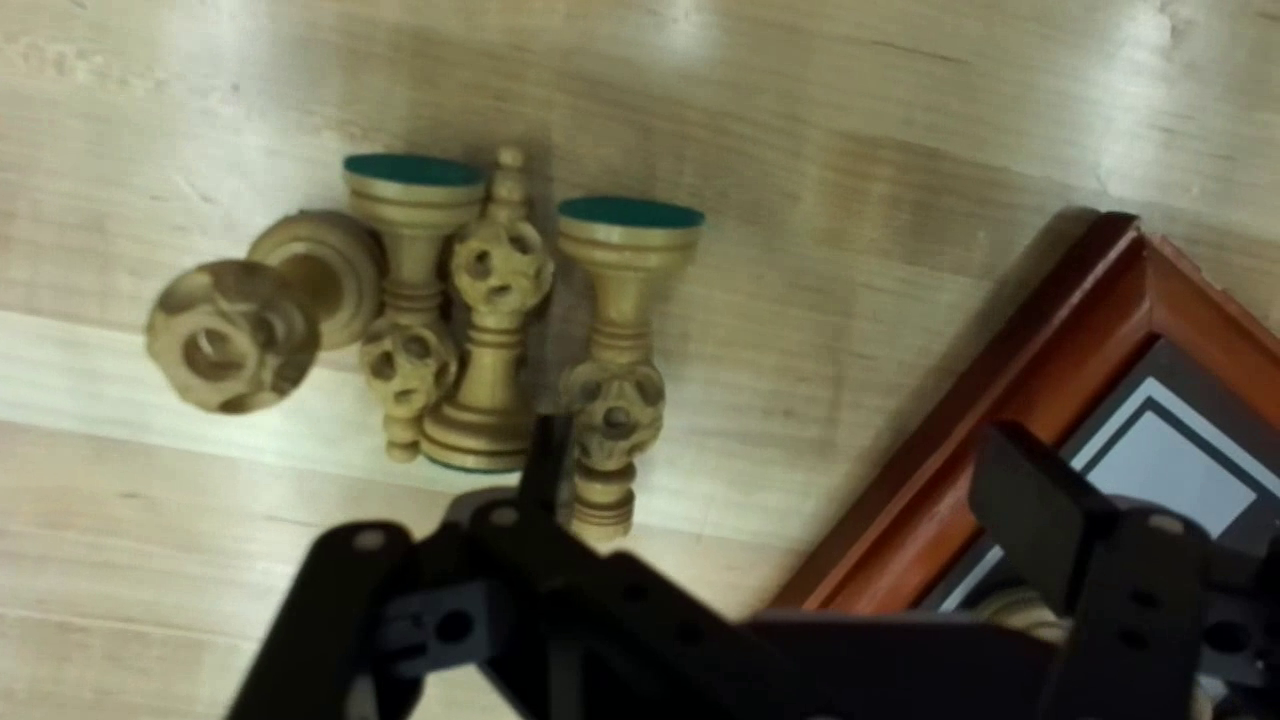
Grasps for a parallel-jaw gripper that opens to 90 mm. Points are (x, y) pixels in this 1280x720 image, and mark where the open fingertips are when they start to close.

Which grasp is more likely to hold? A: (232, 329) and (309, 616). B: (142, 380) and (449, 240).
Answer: B

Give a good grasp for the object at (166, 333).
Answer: [[210, 199], [363, 405]]

